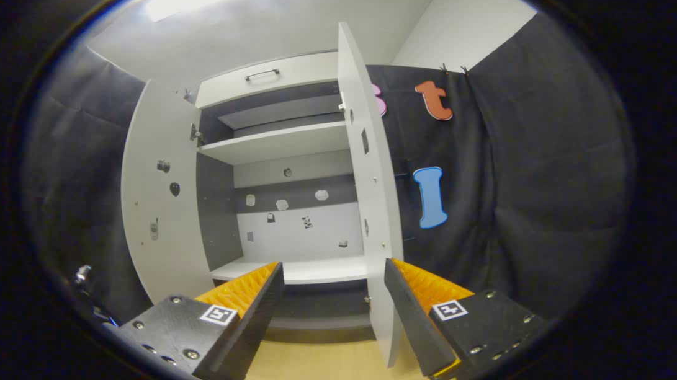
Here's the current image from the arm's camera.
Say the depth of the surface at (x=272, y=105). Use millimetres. ~610 mm.
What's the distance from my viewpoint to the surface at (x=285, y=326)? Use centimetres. ~50.4 cm.
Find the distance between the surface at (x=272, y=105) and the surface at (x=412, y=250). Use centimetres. ~91.4 cm.
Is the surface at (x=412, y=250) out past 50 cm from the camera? Yes.
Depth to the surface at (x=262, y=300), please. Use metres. ~0.092 m.
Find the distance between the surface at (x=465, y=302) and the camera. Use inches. ~2.7 in.
